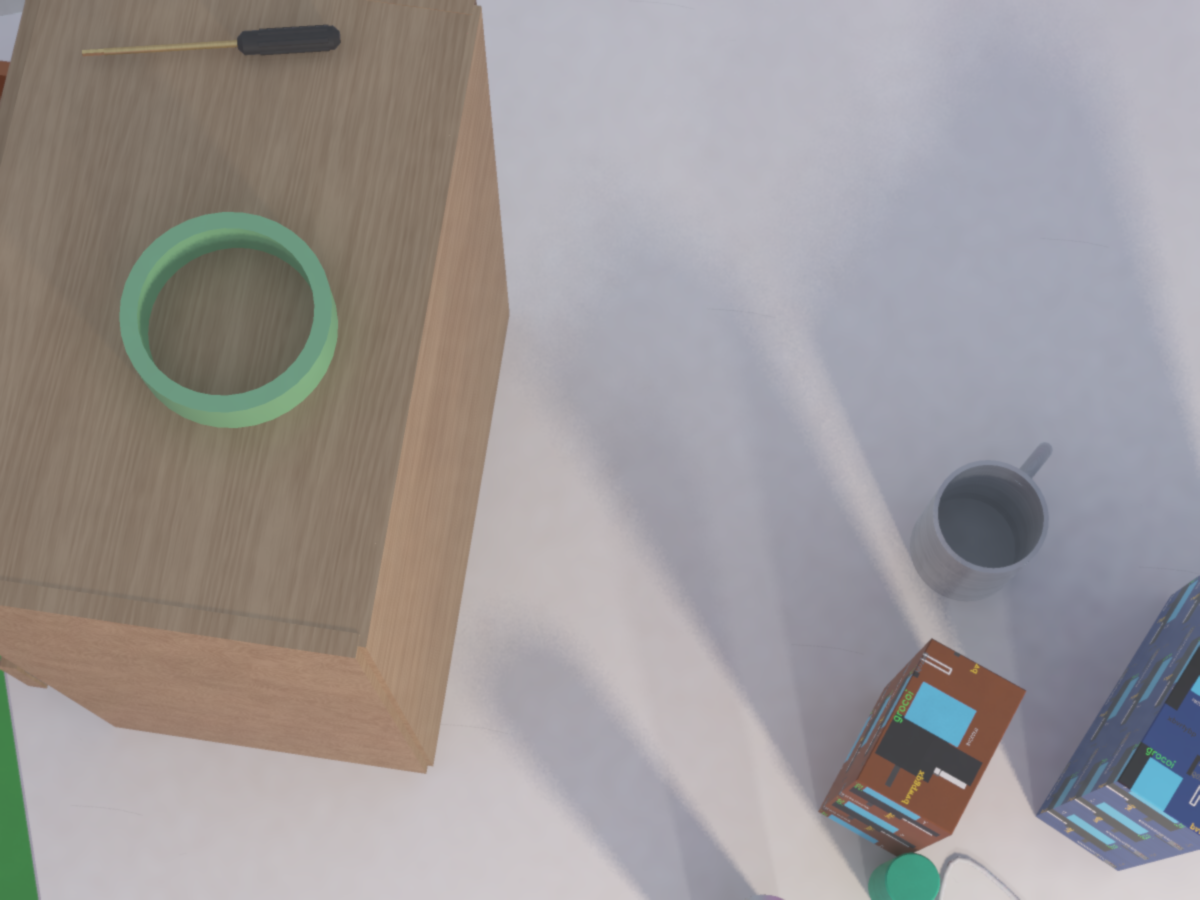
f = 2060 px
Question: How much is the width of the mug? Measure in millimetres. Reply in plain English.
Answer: 73 mm

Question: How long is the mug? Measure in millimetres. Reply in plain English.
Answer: Around 110 mm, longest side.

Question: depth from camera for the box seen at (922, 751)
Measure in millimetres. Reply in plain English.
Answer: About 1118 mm from the camera.

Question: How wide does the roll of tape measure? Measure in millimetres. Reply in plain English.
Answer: About 90 mm across.

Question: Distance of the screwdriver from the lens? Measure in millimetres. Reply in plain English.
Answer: Maybe 935 mm.

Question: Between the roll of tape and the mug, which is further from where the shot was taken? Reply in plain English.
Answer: The mug.

